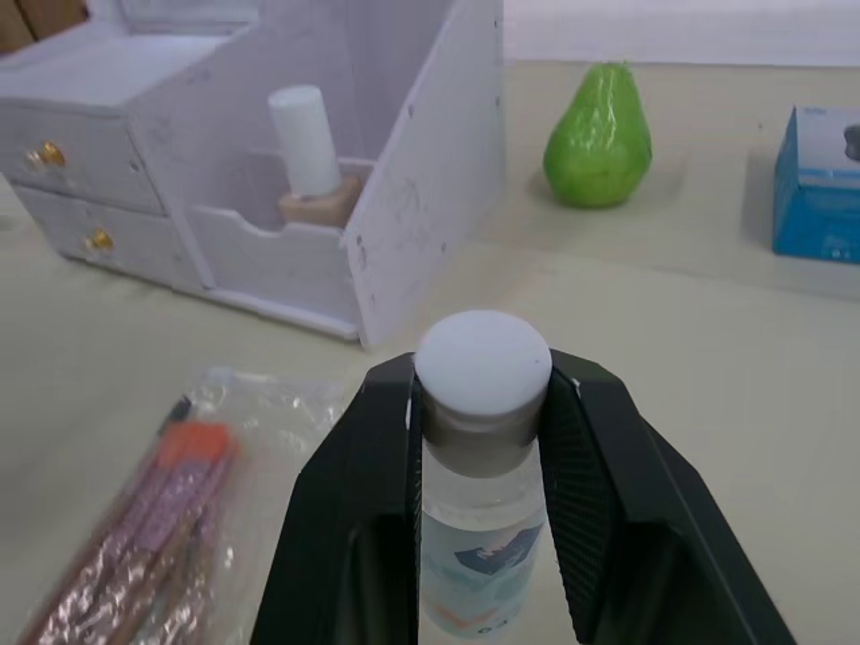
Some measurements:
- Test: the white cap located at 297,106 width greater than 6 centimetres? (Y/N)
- N.
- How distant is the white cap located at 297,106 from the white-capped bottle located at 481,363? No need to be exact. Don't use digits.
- Eighteen centimetres.
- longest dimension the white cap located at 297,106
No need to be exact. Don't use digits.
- Five centimetres.
